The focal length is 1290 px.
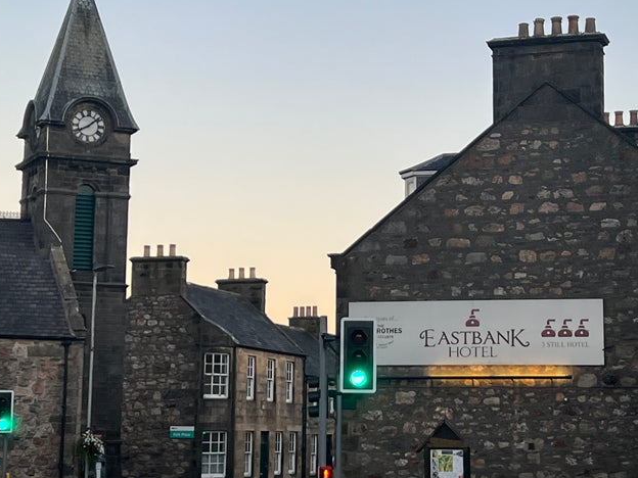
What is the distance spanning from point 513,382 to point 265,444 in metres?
29.9

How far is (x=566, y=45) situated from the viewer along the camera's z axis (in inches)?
1100

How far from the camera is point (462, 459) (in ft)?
90.2

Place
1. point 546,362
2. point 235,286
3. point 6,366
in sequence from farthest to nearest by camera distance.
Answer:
1. point 235,286
2. point 6,366
3. point 546,362

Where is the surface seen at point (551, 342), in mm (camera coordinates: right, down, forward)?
(4911, 2191, 27190)

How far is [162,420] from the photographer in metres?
51.7

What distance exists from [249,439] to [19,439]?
51.6ft

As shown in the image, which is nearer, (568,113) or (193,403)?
(568,113)

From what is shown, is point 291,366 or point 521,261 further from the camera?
point 291,366

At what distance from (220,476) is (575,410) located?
27106mm

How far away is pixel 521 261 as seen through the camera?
90.4 feet

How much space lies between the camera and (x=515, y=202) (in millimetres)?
27711

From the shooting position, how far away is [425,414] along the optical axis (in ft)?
91.5

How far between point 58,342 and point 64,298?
1736 millimetres

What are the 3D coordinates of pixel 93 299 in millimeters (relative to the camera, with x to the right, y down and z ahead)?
(-7560, 2034, 43766)

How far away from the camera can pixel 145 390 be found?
52096mm

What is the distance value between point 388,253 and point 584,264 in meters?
4.34

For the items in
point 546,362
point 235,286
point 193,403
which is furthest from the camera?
point 235,286

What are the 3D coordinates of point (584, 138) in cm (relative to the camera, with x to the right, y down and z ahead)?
(566, -215, 2731)

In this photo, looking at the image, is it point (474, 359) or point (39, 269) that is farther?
point (39, 269)

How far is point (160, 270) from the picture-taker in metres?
52.6

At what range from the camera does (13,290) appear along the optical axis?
41799mm

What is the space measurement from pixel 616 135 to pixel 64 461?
2126 centimetres
